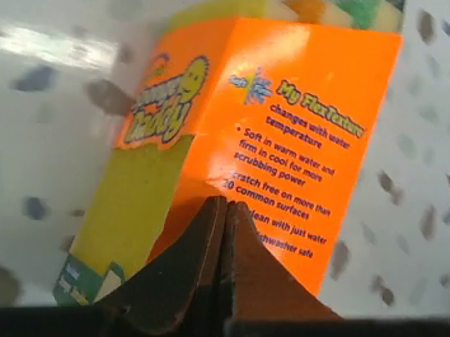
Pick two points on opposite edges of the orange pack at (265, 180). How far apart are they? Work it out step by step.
Actual span ~ 8.8 cm
Edge pixels: (120, 132), (346, 207)
Span in pixels = sqrt((346 - 120)**2 + (207 - 132)**2) = 238 px
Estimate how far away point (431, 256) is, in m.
0.305
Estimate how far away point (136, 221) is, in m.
0.151
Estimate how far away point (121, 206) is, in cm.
16.4
